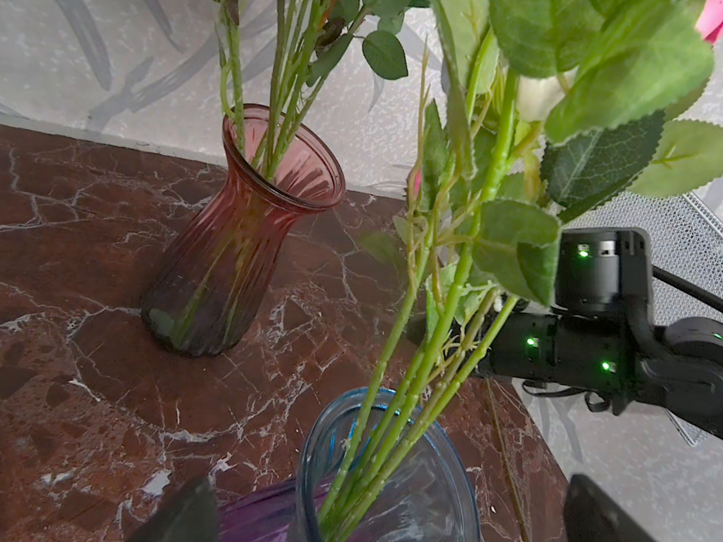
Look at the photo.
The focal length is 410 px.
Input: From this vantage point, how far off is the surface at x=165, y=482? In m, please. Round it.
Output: 0.35
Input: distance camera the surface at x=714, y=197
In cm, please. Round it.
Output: 57
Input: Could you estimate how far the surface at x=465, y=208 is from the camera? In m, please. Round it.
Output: 0.14
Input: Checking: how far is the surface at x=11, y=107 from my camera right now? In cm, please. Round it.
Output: 47
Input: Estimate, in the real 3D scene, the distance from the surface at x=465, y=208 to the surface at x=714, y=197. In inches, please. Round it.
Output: 25
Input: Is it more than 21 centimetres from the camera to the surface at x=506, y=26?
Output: Nope.
